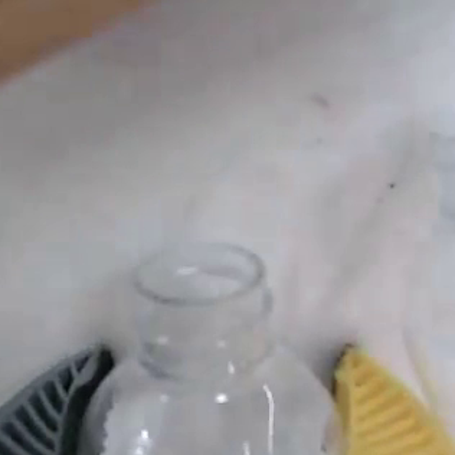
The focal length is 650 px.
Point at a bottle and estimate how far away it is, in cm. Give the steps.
Location: (208, 451)
Edges: (84, 426), (334, 426)
Size in pixels = 334 - 84 = 250 px
True size ≈ 5.1 cm
Depth = focal length * true size / size in pixels = 650 * 5.1 / 250 = 13.3 cm
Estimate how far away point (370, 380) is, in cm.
14.0
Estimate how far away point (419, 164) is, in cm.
13.5
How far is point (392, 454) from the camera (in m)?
0.116
